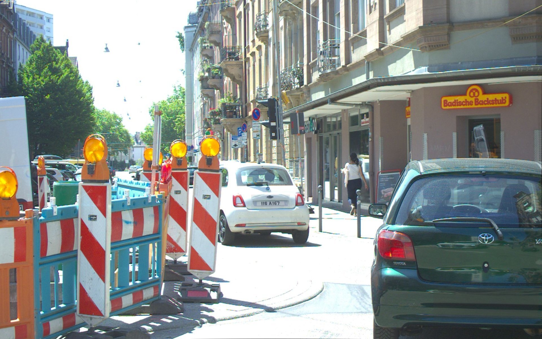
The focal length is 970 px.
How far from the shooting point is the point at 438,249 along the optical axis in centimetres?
678

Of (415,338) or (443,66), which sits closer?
(415,338)

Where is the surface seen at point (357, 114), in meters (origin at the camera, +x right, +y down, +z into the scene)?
(2.85, -1.65, 31.07)

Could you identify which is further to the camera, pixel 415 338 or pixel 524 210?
pixel 524 210

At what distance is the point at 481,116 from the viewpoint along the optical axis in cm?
2032

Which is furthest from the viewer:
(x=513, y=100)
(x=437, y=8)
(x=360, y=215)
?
(x=360, y=215)

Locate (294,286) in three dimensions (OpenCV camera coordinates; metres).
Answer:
(0.29, 1.37, 11.10)

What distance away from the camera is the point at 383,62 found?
27151 millimetres

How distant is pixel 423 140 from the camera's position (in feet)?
81.4

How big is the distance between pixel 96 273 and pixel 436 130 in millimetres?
14755

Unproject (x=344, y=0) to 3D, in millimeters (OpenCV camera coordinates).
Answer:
(2550, -5587, 32814)

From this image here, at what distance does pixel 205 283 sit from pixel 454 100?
1107 cm

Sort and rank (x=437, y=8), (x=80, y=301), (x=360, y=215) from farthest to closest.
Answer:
(x=360, y=215), (x=437, y=8), (x=80, y=301)

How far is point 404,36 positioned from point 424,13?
206cm

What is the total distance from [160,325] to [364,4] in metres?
21.8

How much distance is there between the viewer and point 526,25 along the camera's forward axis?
1969 centimetres

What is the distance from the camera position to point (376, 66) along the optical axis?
28057 millimetres

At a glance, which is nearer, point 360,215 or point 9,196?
point 9,196

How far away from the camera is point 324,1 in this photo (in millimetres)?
37529

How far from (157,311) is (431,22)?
562 inches

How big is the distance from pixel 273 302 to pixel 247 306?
13.1 inches

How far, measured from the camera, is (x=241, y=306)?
31.5 ft

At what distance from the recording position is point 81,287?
7.65 m
